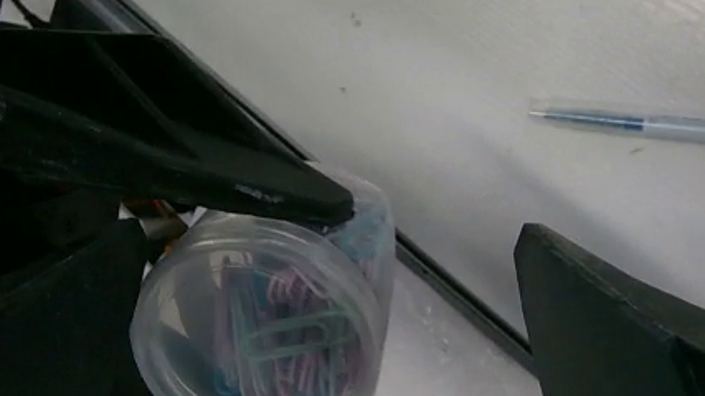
Q: lateral offset of the pens seen at <700, 127> from the end effector's fingertips. Report lengths in cm. -> Right 15.3 cm
How far away along the pointing direction is the pens seen at <700, 127> from the gripper fingertips? Report lengths in cm. -> 10.5 cm
